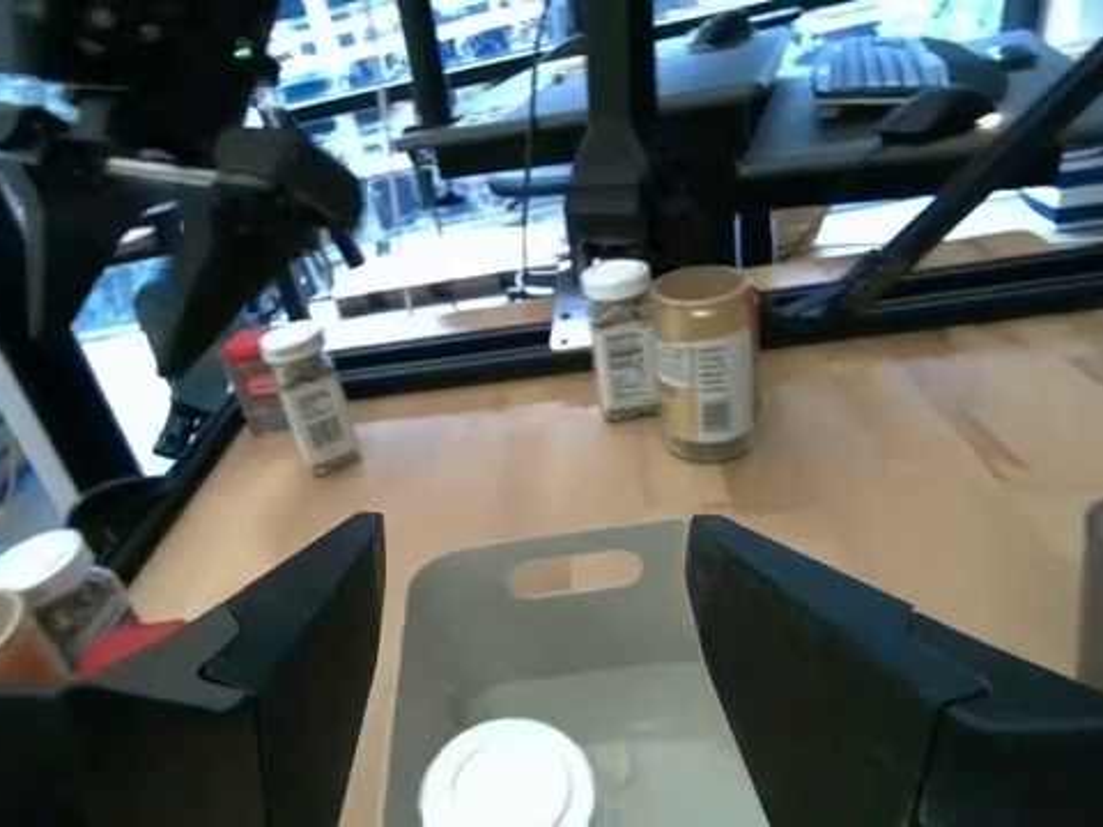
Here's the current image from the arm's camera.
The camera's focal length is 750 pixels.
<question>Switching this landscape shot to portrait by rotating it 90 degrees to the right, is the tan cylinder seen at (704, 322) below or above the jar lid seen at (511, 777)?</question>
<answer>Below.</answer>
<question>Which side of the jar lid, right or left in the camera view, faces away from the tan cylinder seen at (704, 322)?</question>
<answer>Left.</answer>
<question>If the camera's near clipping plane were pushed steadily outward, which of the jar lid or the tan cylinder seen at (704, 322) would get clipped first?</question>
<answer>The jar lid.</answer>
